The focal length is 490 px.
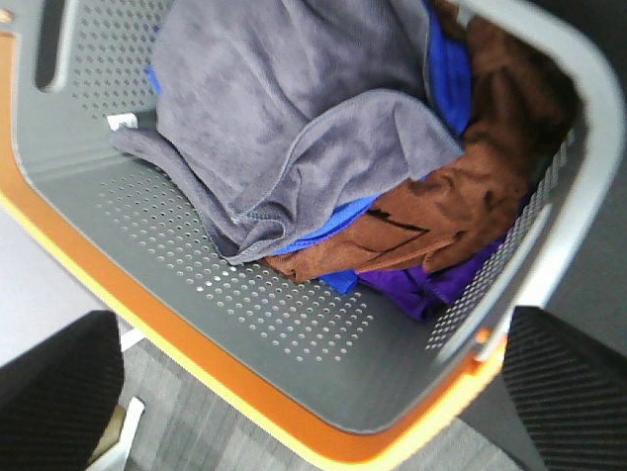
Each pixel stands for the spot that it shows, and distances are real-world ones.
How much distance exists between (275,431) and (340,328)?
0.11 metres

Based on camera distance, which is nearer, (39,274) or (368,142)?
(368,142)

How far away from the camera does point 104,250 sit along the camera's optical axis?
363 mm

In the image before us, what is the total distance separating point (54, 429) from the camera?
93 mm

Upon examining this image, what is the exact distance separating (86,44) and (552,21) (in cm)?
35.1

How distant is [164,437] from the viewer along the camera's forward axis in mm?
1935

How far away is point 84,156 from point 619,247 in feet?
1.42

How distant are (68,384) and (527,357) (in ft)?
0.32

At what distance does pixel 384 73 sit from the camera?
32.2 cm

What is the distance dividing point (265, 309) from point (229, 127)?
0.493 feet

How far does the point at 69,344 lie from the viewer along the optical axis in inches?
3.86

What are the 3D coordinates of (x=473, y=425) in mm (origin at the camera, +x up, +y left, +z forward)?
(-172, -144, 454)

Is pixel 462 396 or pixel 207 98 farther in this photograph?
pixel 207 98

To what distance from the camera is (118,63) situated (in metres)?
0.42

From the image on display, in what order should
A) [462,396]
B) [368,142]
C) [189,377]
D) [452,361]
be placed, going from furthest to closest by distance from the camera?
[189,377], [368,142], [452,361], [462,396]

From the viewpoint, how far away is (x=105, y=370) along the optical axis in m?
0.11

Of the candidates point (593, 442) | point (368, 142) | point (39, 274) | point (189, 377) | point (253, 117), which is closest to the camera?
point (593, 442)

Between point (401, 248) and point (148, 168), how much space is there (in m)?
0.25

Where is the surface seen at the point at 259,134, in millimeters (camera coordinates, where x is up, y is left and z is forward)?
(81, 43, 385)

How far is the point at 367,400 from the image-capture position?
323 mm

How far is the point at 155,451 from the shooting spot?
199.5 cm

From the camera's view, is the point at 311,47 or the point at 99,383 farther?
the point at 311,47

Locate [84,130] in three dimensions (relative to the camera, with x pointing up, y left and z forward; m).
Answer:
(0.092, 0.199, 0.424)
